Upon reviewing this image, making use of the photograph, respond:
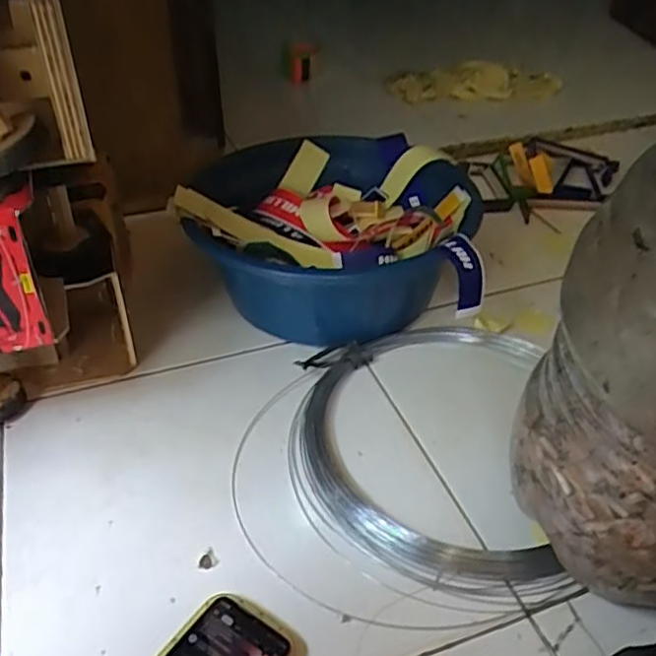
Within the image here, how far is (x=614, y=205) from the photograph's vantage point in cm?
43.1

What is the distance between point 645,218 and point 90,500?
0.517 m

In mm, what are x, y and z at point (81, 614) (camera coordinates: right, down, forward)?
(-197, 229, 530)

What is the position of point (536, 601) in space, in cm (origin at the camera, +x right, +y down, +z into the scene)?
(17.3, 22.8, 55.3)

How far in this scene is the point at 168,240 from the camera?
98.3 centimetres

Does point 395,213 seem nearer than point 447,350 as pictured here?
No

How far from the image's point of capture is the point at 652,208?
396mm

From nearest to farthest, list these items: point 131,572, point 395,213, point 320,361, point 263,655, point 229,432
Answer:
point 263,655 < point 131,572 < point 229,432 < point 320,361 < point 395,213

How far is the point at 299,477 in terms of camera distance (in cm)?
63.7

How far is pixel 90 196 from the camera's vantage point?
786 mm

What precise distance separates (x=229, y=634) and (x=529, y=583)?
25.3 centimetres

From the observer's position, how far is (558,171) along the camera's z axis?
1.140 m

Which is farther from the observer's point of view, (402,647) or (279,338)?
(279,338)

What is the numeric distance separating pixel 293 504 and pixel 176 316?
1.060 ft

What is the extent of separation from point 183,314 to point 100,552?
33.8cm

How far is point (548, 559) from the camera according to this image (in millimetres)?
574

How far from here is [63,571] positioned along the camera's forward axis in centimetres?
55.7

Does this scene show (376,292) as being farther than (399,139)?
No

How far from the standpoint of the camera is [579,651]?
20.54 inches

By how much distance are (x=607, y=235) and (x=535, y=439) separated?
17.9 cm

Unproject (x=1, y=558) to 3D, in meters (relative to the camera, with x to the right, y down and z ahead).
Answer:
(-0.278, 0.196, 0.565)

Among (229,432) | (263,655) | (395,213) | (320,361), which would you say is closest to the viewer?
(263,655)

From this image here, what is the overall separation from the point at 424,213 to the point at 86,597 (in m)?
0.603
